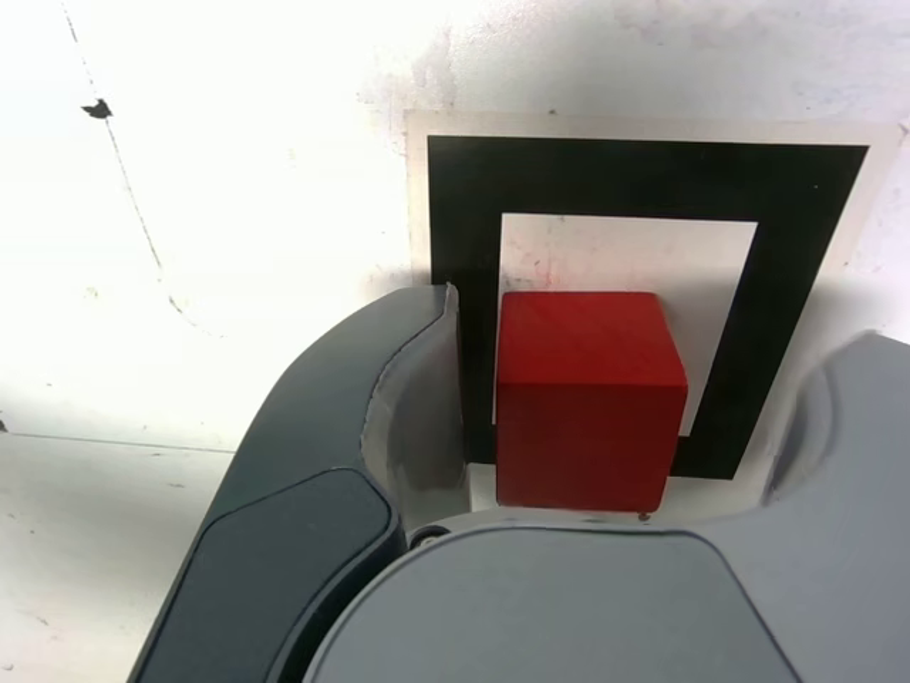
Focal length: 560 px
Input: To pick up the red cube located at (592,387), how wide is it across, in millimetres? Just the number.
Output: 39
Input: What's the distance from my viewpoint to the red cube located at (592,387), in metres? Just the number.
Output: 0.117
